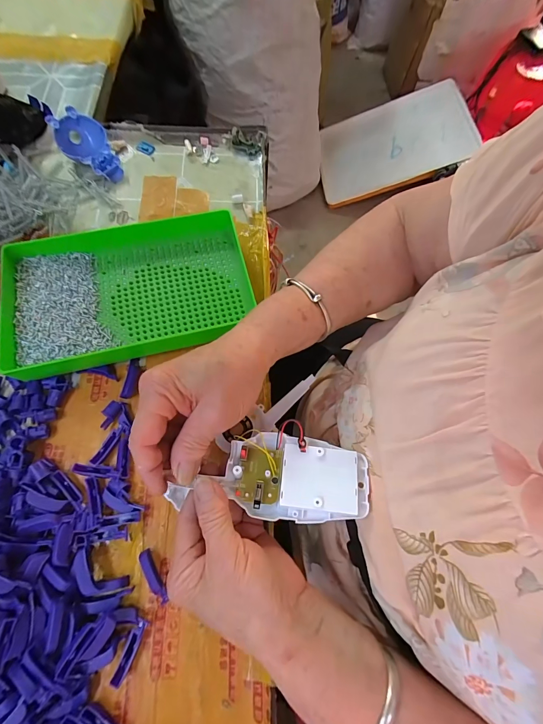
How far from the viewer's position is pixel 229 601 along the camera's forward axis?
20.2 centimetres

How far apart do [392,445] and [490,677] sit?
4.55 inches

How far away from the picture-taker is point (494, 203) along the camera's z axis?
20.8 centimetres

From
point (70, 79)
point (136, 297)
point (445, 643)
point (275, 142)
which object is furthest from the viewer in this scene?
point (275, 142)

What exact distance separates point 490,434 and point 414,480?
0.052 metres

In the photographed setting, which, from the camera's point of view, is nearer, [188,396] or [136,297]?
[188,396]

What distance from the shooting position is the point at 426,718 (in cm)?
19.7

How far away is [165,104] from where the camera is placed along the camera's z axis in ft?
4.358

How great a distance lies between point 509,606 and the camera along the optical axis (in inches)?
5.87

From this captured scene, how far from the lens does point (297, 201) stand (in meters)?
1.343

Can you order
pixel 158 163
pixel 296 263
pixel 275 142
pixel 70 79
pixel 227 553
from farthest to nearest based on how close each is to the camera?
pixel 296 263, pixel 275 142, pixel 70 79, pixel 158 163, pixel 227 553

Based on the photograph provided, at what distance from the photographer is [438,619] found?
177 millimetres

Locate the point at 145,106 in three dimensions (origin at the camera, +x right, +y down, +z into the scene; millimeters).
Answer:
(-511, -1031, 1321)

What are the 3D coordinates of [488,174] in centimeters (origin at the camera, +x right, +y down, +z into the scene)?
(14.3, -12.4, 21.6)

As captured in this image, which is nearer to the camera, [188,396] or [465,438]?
[465,438]

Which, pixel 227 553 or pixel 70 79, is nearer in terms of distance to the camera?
pixel 227 553

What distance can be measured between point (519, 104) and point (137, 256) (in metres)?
1.616

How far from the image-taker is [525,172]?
19.2 centimetres

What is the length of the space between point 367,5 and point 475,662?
7.385 feet

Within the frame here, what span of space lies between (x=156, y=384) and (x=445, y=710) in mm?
275

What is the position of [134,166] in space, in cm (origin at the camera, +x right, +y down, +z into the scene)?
(-18.6, -26.5, 44.2)

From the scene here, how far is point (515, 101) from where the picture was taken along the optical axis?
122.1 centimetres

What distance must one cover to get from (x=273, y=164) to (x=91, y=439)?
106.1 centimetres
